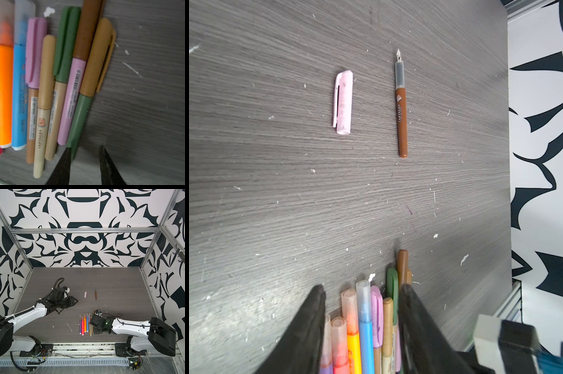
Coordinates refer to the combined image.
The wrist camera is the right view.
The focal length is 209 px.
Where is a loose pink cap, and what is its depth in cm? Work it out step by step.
Location: (342, 102)
Edges: (341, 134), (344, 71)
Apparent span = √((344 − 341)² + (134 − 71)²) = 63 px
Real span ≈ 5.8 cm
Depth = focal length × real span / apparent span = 209 × 5.8 / 63 = 19.2 cm
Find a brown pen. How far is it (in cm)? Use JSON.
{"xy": [401, 123], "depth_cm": 26.1}
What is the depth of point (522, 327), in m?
0.184
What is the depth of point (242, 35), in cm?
15.5
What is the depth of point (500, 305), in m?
0.510
